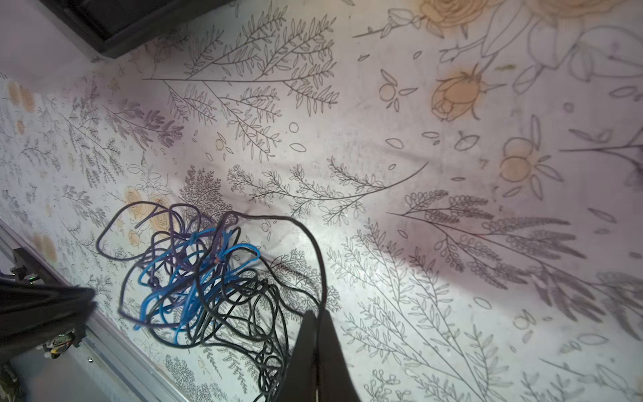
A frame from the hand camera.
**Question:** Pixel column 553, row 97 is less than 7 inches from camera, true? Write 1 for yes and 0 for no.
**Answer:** 1

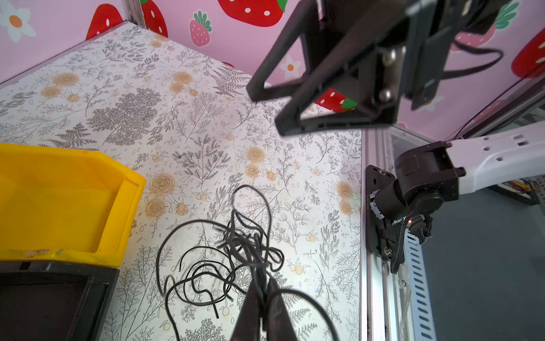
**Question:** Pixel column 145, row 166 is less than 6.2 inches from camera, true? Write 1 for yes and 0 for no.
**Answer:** 0

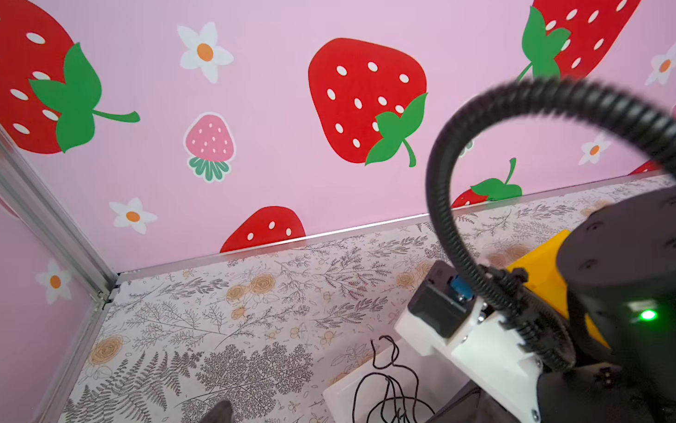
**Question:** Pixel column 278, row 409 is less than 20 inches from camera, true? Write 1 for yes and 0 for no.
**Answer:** 1

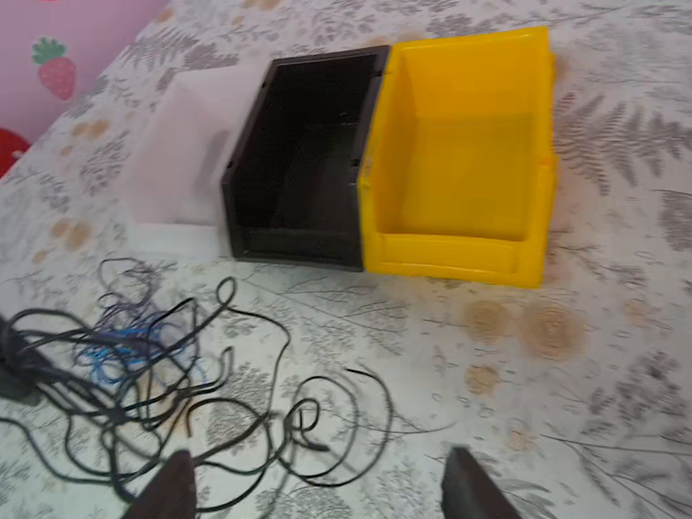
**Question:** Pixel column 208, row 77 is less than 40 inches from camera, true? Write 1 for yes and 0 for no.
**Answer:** 1

